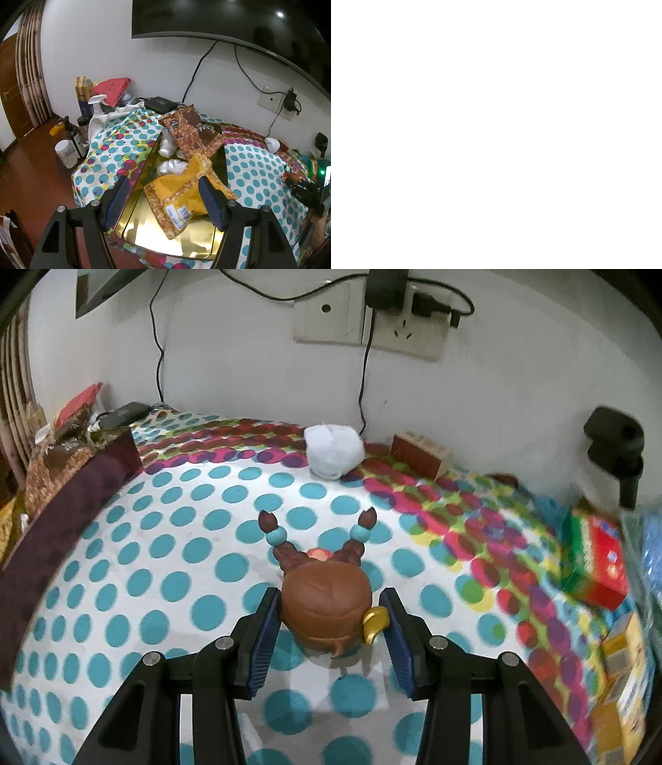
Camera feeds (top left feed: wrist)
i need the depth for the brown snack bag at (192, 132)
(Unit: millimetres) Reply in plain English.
The depth of the brown snack bag at (192, 132) is 266 mm.
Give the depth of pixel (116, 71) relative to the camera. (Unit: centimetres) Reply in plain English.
The distance between the lens and pixel (116, 71) is 58.8 cm.
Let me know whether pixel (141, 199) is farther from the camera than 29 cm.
no
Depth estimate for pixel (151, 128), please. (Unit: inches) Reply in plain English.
The distance between the lens and pixel (151, 128) is 16.2 in.
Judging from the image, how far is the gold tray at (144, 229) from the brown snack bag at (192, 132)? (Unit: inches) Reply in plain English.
Taking depth into account, the gold tray at (144, 229) and the brown snack bag at (192, 132) are 8.4 in apart.
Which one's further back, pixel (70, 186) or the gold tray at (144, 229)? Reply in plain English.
Between pixel (70, 186) and the gold tray at (144, 229), the more distant from the lens is pixel (70, 186).
